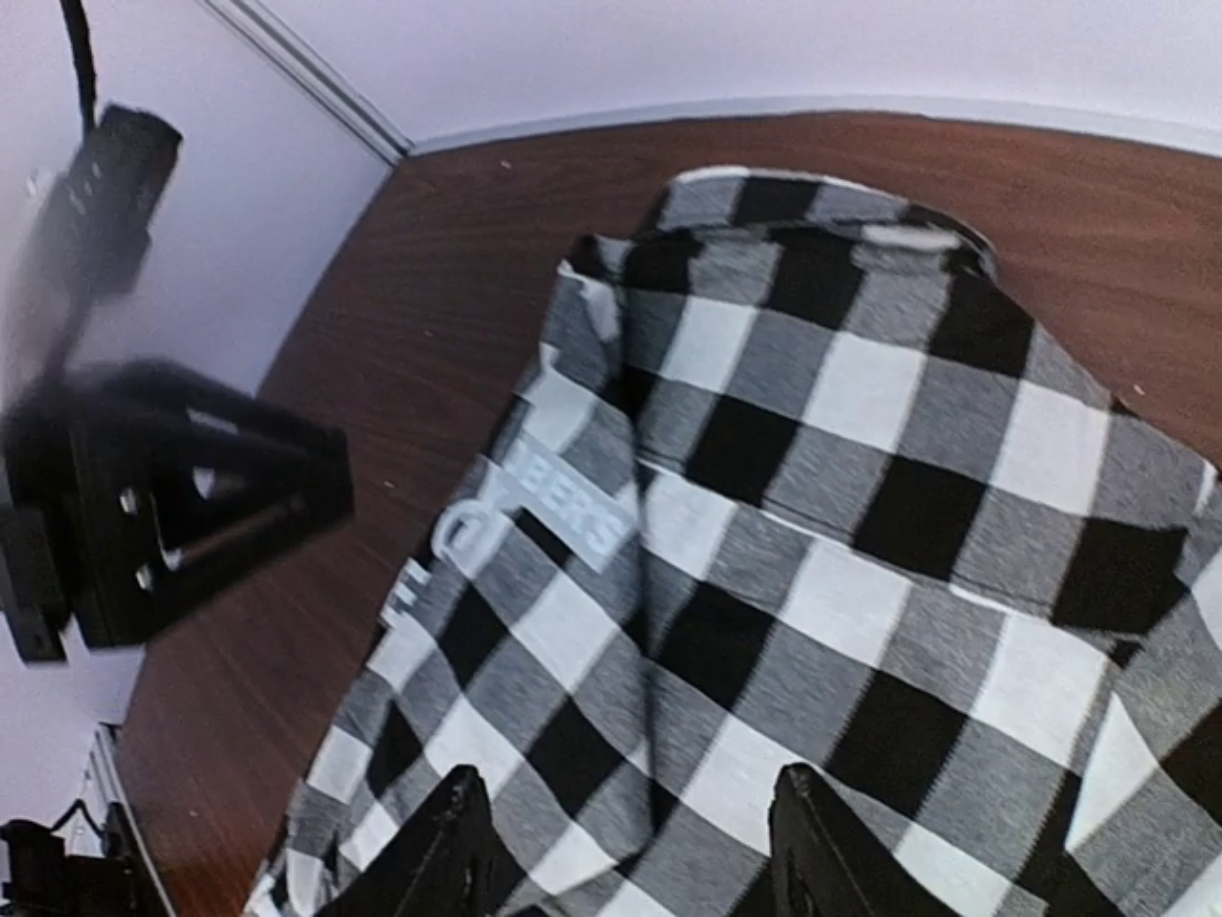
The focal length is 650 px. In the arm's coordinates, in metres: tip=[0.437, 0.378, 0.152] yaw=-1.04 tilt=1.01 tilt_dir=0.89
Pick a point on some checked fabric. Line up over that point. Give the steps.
Checked fabric: at (799, 505)
Where the gripper would land: (822, 778)
Offset right in the image ≈ 0.001 m
Offset up in the image ≈ 0.101 m
Image right, in the arm's axes = (cos(yaw), sin(yaw)) = (cos(-1.04), sin(-1.04)) = (0.506, -0.862)
Image up, in the arm's axes = (-sin(yaw), cos(yaw)) = (0.862, 0.506)
Move = offset right × image right + offset up × image up = 0.001 × (0.506, -0.862) + 0.101 × (0.862, 0.506) = (0.088, 0.050) m
Target = tip + move = (0.437, 0.378) + (0.088, 0.050) = (0.525, 0.428) m
Distance to move = √(0.088² + 0.050²) = 0.101 m
Lined up before the move (within 0.02 m)? 0.101 ≥ 0.02, so no
